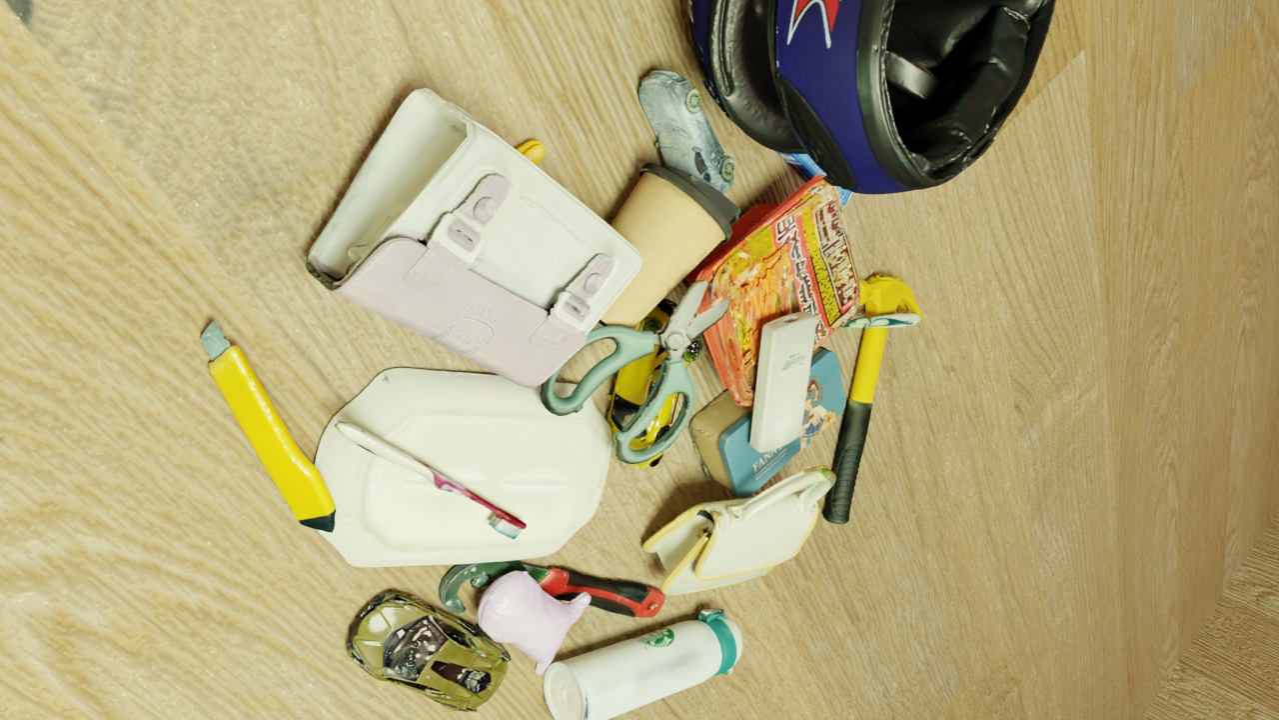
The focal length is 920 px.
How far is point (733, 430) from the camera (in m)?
0.90
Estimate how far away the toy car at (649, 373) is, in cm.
80.4
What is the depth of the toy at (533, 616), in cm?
79.8
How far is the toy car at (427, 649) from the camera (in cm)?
76.1
